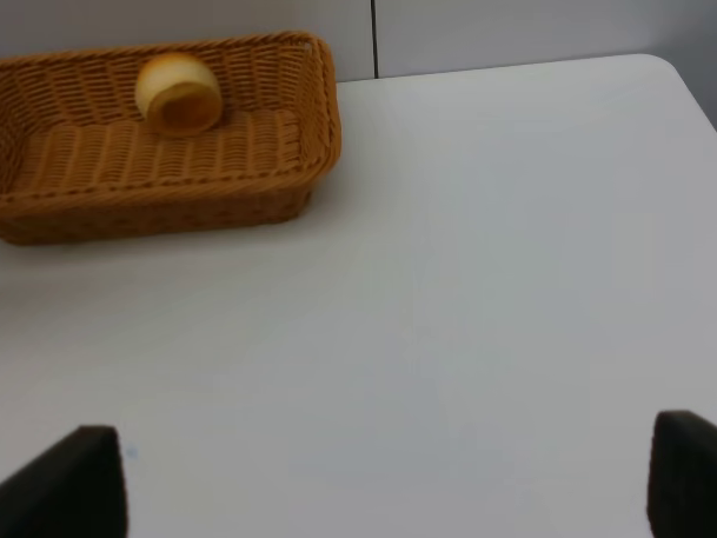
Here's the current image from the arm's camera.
Where along the depth axis is the spot at pixel (482, 343), counting from the camera?
a) 0.890 m
b) 0.267 m
c) 0.488 m
d) 1.625 m
Answer: c)
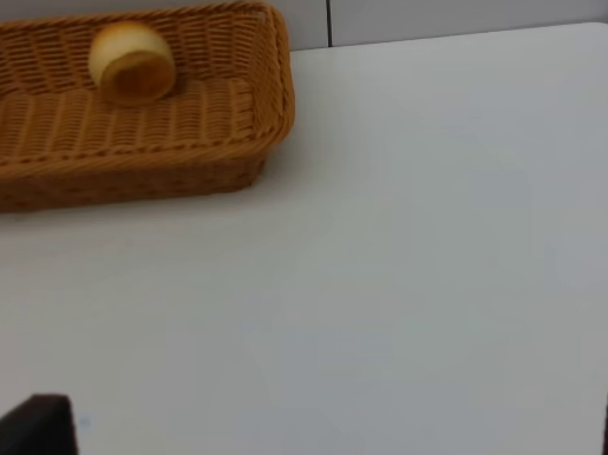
Where along the depth axis is the spot at pixel (76, 105), counting from the camera?
a) 2.566 m
b) 0.655 m
c) 1.296 m
Answer: b)
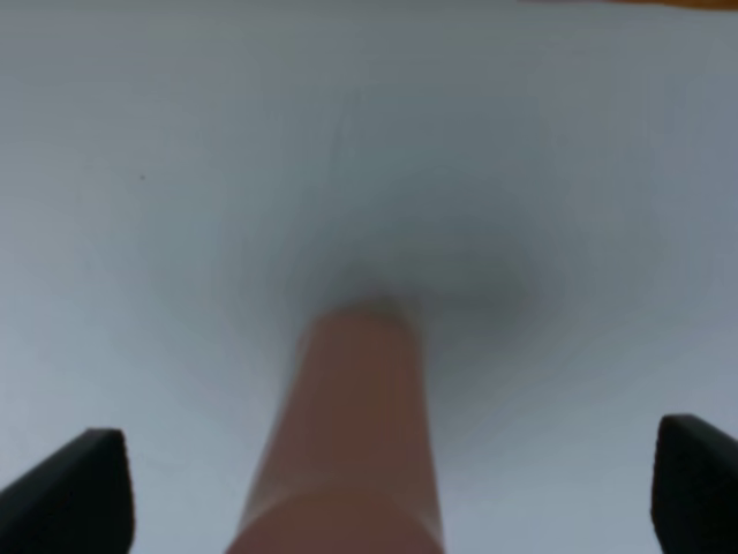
Where along the depth axis is the spot at pixel (664, 203), counting from the camera?
a) 0.172 m
b) 0.307 m
Answer: a)
